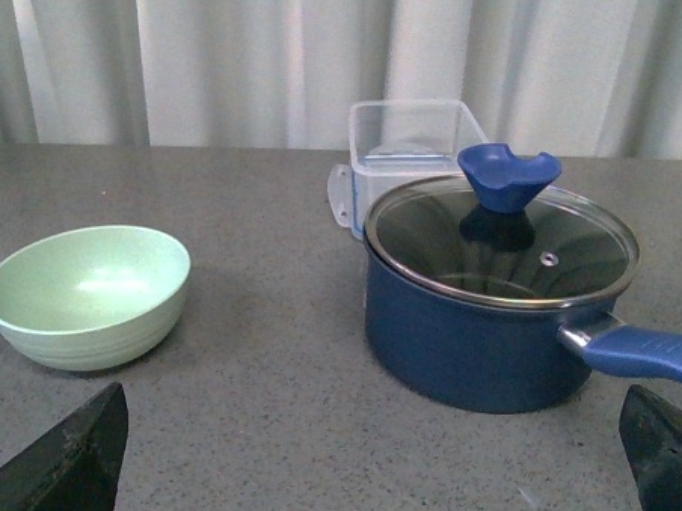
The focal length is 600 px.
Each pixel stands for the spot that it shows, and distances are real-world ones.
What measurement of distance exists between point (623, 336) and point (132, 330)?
0.281 m

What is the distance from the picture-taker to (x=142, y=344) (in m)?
0.383

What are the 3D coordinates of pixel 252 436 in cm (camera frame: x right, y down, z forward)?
(-5.3, 10.8, 35.3)

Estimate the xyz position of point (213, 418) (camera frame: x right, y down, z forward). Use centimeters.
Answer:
(-7.8, 10.0, 36.4)

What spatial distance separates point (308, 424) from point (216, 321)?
0.126 metres

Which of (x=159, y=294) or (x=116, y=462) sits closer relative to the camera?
(x=116, y=462)

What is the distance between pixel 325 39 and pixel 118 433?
0.676 meters

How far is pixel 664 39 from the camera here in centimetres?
74.8

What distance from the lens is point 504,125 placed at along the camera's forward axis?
2.573 feet

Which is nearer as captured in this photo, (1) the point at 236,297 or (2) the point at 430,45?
(1) the point at 236,297

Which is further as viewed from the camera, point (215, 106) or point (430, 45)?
point (215, 106)

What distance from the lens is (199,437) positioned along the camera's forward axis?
35.0 cm

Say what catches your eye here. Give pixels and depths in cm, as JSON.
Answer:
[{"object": "navy pot", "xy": [494, 318], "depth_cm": 33.1}]

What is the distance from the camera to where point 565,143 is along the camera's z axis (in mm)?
776

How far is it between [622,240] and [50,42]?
66.3cm

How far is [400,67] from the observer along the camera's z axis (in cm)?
72.5

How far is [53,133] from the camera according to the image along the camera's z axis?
77.6cm

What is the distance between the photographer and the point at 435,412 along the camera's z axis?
0.376 meters
